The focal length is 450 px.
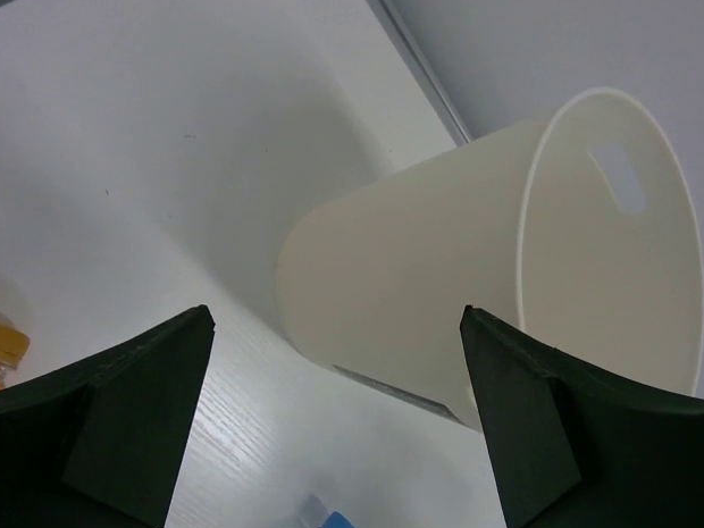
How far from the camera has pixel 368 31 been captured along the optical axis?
17.36 inches

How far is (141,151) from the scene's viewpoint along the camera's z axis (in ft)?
1.039

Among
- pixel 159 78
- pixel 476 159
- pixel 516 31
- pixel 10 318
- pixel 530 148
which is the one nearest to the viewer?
pixel 530 148

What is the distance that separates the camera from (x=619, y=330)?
290 millimetres

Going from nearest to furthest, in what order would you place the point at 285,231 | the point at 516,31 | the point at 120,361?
the point at 120,361
the point at 285,231
the point at 516,31

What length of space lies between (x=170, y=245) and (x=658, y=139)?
1.050ft

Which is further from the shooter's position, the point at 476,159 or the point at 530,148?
the point at 476,159

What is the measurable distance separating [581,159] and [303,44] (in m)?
0.259

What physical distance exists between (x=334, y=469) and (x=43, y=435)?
0.364 m

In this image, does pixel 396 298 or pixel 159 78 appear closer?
pixel 396 298

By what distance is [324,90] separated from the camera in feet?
1.336

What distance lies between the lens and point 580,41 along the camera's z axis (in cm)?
41.8

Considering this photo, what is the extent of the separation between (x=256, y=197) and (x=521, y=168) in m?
0.240

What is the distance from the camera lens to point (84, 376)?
8.7 cm

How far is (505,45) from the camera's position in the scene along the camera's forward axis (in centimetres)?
46.1

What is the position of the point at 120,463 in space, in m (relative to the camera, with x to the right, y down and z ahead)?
(-0.048, 0.041, 0.091)

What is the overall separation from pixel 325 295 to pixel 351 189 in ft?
0.509

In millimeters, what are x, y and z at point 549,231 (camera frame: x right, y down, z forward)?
(144, -24, 322)

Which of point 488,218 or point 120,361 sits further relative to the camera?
point 488,218

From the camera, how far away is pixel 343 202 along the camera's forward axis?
1.066 feet

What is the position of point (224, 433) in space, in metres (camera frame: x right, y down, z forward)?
(-0.098, 0.130, 0.341)

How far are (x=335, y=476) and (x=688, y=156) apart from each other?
1.507 ft

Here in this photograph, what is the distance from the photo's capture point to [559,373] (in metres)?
0.088
